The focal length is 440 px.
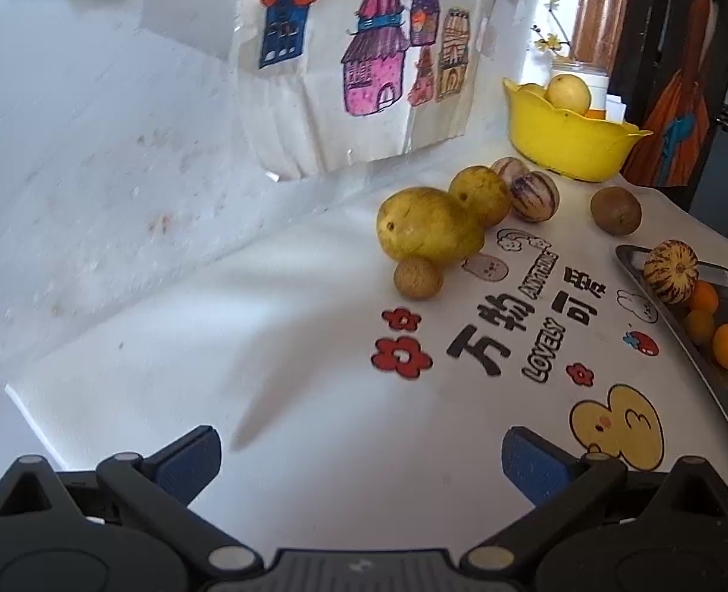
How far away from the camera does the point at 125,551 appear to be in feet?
0.17

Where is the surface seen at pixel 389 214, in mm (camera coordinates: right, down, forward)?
(15, -49, 263)

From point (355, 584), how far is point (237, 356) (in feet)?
0.54

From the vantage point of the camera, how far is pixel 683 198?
1.19 metres

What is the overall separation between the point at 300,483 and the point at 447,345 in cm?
11.2

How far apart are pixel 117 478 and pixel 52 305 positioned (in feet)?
0.49

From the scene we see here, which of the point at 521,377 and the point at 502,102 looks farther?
the point at 502,102

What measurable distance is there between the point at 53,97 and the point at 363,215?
0.24m

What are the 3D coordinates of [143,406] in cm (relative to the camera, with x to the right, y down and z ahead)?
(-9.5, 4.6, 16.8)

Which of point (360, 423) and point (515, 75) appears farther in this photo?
point (515, 75)

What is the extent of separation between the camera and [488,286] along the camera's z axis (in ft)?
0.94

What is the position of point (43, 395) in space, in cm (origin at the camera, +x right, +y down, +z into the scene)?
(-14.6, 4.3, 15.8)

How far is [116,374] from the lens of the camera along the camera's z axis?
178 millimetres

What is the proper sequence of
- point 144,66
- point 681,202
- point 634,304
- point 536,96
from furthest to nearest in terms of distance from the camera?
1. point 681,202
2. point 536,96
3. point 634,304
4. point 144,66

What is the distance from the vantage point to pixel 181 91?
195 mm

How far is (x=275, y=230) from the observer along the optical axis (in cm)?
30.1

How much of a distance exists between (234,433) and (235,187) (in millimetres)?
154

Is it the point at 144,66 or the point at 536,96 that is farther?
the point at 536,96

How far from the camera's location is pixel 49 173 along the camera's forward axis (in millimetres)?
154

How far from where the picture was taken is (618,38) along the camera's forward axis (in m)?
0.52

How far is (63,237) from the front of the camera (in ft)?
0.57

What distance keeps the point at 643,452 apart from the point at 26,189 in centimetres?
31.7

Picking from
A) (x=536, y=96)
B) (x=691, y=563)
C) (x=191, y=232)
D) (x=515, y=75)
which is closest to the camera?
(x=691, y=563)
